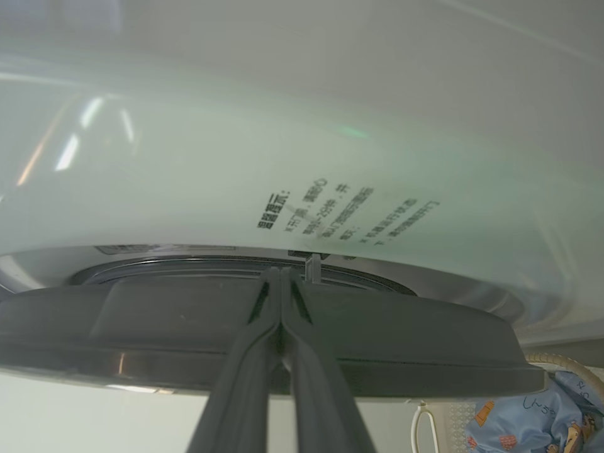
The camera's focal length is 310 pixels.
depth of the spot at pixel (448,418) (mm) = 495
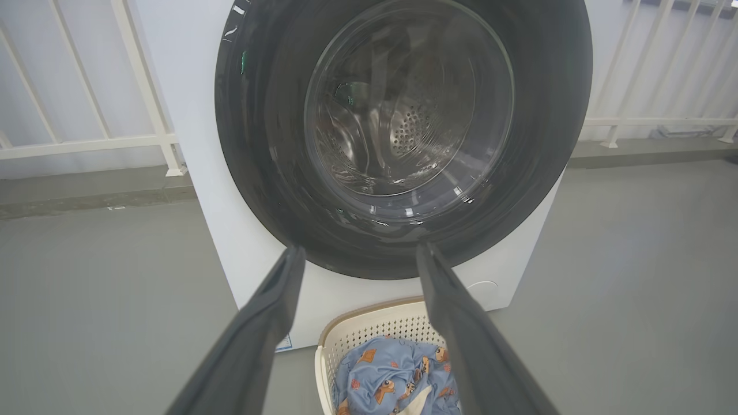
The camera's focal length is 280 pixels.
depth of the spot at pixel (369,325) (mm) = 540
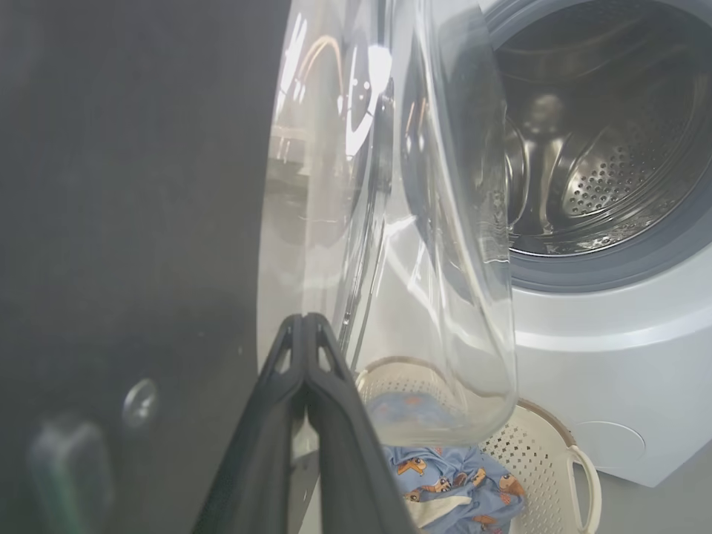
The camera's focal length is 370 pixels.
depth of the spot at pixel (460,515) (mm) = 447
